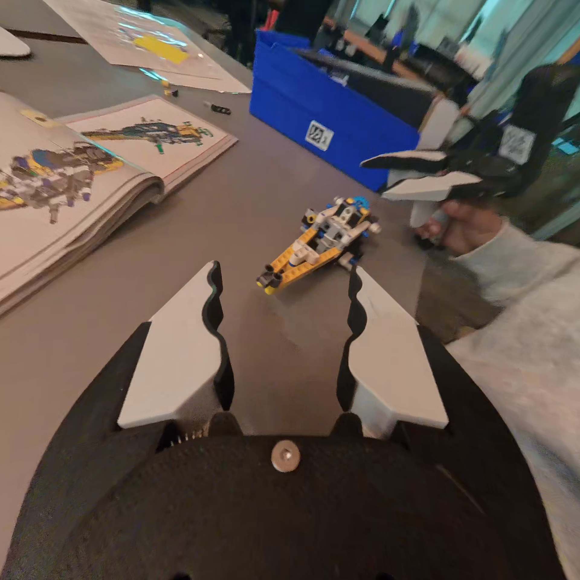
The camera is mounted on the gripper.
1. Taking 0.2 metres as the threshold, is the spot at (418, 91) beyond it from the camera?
Yep.
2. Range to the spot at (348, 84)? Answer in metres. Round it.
0.38 metres.
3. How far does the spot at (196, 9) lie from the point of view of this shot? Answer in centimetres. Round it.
366 centimetres.
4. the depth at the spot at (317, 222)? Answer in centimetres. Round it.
22 centimetres.
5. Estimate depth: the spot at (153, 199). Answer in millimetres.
221 millimetres.
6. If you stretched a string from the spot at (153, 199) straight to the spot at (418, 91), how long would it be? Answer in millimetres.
394 millimetres.
